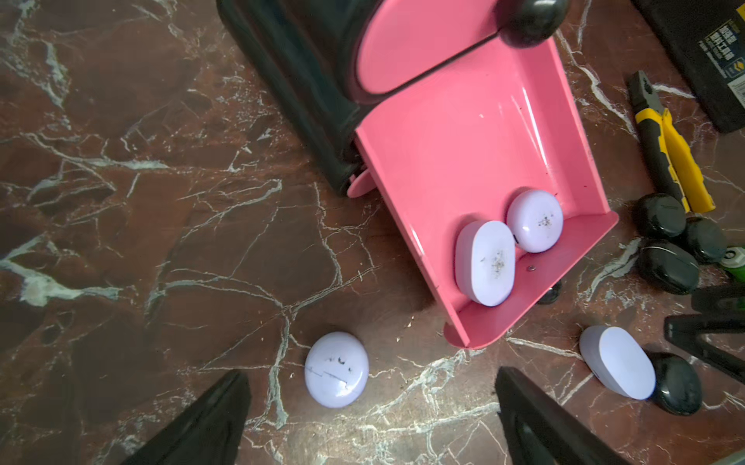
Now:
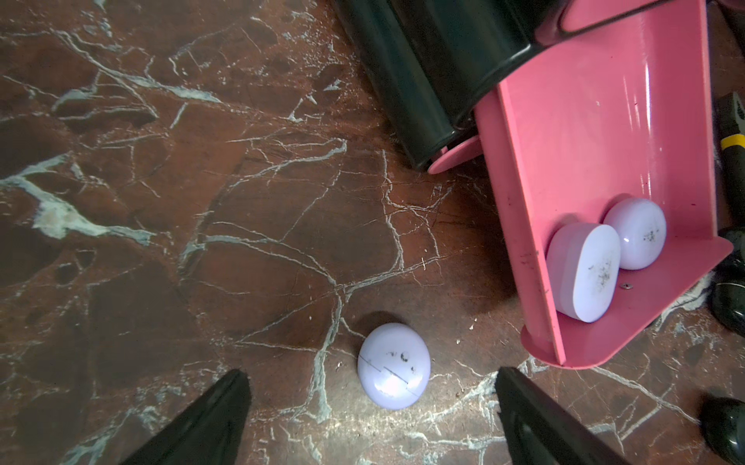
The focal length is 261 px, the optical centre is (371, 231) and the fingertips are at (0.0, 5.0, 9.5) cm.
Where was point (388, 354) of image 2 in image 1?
[326, 360]
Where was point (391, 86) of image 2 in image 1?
[304, 130]
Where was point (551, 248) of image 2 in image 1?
[457, 246]
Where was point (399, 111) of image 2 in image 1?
[312, 150]
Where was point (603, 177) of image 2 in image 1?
[500, 177]
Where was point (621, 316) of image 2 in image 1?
[525, 295]
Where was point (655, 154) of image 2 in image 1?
[546, 150]
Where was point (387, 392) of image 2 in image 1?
[329, 393]
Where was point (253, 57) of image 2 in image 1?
[193, 124]
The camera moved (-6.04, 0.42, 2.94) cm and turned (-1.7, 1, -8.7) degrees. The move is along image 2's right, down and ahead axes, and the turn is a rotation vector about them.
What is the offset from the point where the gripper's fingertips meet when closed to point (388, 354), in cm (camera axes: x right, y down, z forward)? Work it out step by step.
In image 1: (326, 360)
Lens distortion: small
Without the rotation = (326, 360) rotated by (1.7, -1, 8.7) degrees = (304, 342)
Disparity in x = 304 − 388 = -84 px
Pixels from centre = 304 − 371 = -67 px
Depth = (focal length × move right − pixels from centre × move ahead) / disparity = (261 × (-6.04) − (-67) × 2.94) / (-84) = (-1576.44 − (-196.98)) / (-84) = -1379.46 / (-84) = 16.4 cm
Right of the camera ≈ 1.0 cm
Down from the camera ≈ 7.2 cm
Offset = (right, down, depth) − fingertips = (1.0, 7.2, 16.4) − (0.0, 5.0, 9.5) = (1.0, 2.2, 6.9) cm
Between the fingers? no
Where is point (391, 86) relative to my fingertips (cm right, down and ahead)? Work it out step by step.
In image 1: (304, 130)
Lens distortion: small
Without the rotation = (304, 130) rotated by (1.7, -1, 8.7) degrees = (315, 111)
Disparity in x = 315 − 391 = -76 px
Pixels from centre = 315 − 371 = -56 px
Depth = (focal length × move right − pixels from centre × move ahead) / disparity = (261 × (-6.04) − (-56) × 2.94) / (-76) = (-1576.44 − (-164.64)) / (-76) = -1411.8 / (-76) = 18.6 cm
Right of the camera ≈ 1.4 cm
Down from the camera ≈ -9.6 cm
Offset = (right, down, depth) − fingertips = (1.4, -9.6, 18.6) − (0.0, 5.0, 9.5) = (1.4, -14.6, 9.1) cm
Between the fingers? no
